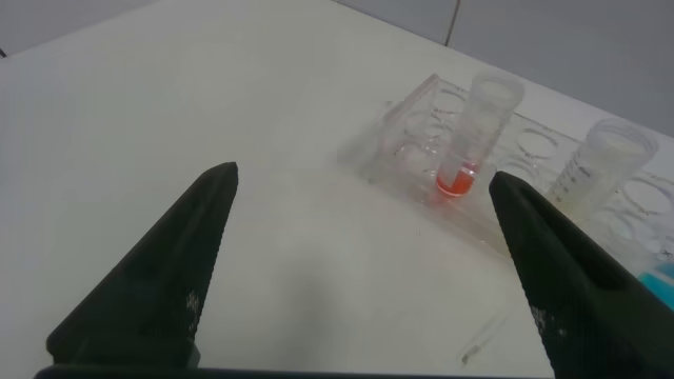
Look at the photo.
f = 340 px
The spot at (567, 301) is 16.8 centimetres above the tabletop.
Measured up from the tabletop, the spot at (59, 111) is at 0.0 centimetres.
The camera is 24.6 centimetres above the tabletop.
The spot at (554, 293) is 16.4 centimetres above the tabletop.
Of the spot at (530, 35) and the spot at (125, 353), the spot at (125, 353) is higher.
